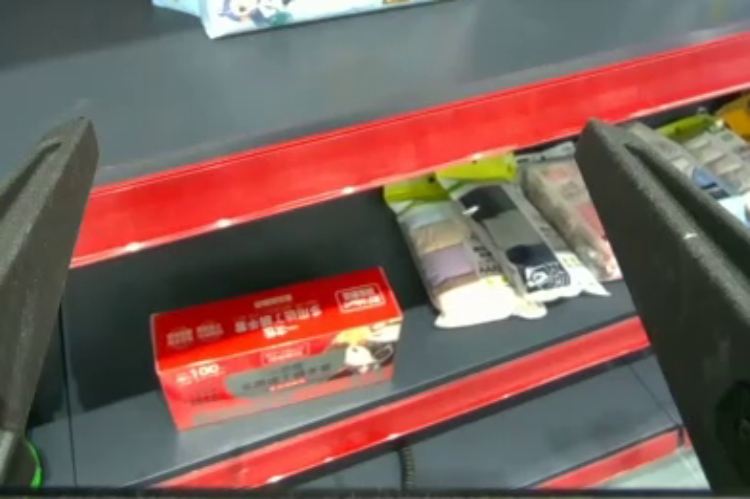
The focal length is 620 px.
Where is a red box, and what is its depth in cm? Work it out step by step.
Pixel: (278, 337)
Endpoints: (157, 374), (402, 320)
Apparent size = sqrt((402 - 157)**2 + (374 - 320)**2) = 251 px
Real size ~ 23.2 cm
Depth = focal length * real size / apparent size = 620 * 23.2 / 251 = 57.3 cm
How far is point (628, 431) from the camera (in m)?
0.984
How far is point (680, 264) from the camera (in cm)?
9.4
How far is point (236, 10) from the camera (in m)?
0.407
